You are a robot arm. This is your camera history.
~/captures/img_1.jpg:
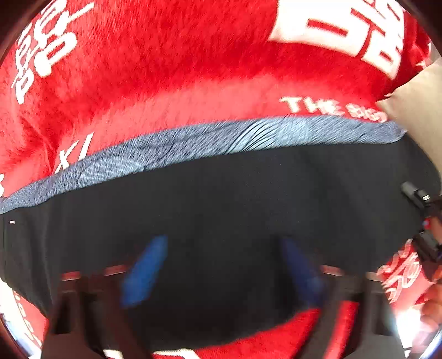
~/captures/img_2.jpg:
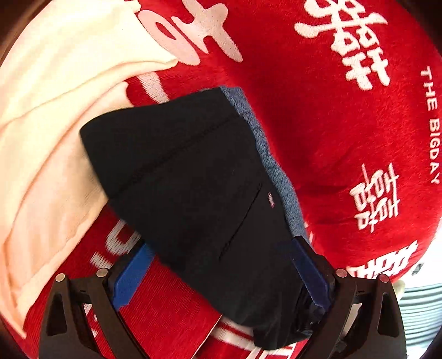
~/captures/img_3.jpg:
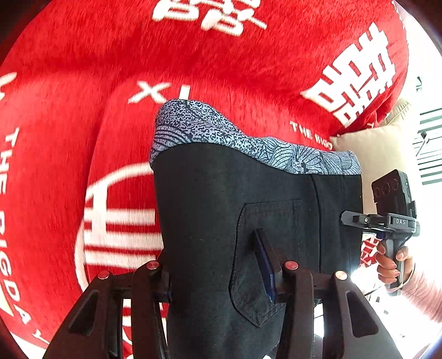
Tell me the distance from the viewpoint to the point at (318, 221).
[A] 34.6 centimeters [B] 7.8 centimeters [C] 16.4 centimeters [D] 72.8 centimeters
[C]
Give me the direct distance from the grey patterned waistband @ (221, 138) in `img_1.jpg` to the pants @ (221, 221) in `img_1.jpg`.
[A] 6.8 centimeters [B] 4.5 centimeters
[A]
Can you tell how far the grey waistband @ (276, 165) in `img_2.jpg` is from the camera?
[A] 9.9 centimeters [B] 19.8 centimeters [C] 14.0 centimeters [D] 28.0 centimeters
[B]
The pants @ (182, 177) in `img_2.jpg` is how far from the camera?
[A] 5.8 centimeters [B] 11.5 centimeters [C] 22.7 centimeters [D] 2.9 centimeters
[B]
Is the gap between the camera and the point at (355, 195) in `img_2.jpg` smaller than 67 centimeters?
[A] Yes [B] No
[A]
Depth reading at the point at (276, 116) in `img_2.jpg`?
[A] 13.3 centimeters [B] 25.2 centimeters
[B]
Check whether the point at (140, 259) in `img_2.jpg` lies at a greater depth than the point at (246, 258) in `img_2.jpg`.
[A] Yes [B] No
[B]
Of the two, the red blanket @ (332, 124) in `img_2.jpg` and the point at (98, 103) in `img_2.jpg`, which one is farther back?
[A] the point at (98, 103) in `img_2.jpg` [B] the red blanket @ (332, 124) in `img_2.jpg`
[B]
